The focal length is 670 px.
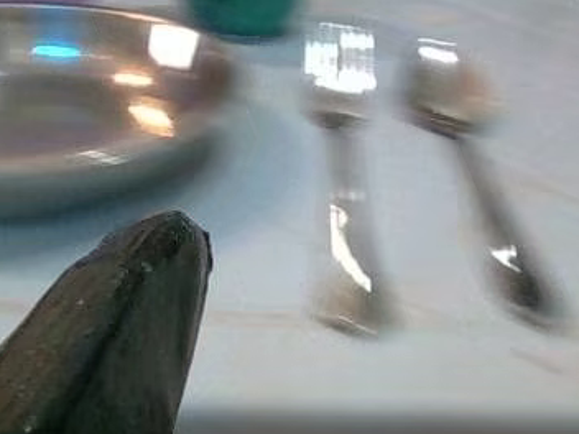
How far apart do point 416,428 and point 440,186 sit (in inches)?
4.65

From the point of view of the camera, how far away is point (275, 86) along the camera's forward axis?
0.325m

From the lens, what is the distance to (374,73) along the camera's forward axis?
352 millimetres

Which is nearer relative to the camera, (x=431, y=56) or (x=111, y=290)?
(x=111, y=290)

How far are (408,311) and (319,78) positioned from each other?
180mm

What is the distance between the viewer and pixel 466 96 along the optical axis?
12.40 inches

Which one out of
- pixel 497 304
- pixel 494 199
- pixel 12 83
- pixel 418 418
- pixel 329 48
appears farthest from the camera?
pixel 329 48

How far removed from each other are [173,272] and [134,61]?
24.1 cm

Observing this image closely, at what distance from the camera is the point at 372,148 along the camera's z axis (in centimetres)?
27.9

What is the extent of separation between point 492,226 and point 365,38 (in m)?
0.206

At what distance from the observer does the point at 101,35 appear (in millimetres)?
312

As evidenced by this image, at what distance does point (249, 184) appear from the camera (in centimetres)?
24.8

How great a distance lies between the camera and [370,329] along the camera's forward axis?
7.27 inches

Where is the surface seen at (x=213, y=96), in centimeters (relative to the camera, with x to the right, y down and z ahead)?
(-3.0, -4.8, 26.8)

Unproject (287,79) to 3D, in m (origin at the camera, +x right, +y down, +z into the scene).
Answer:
(0.000, -0.069, 0.335)

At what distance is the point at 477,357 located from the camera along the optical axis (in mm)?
177

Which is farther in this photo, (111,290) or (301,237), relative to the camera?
(301,237)
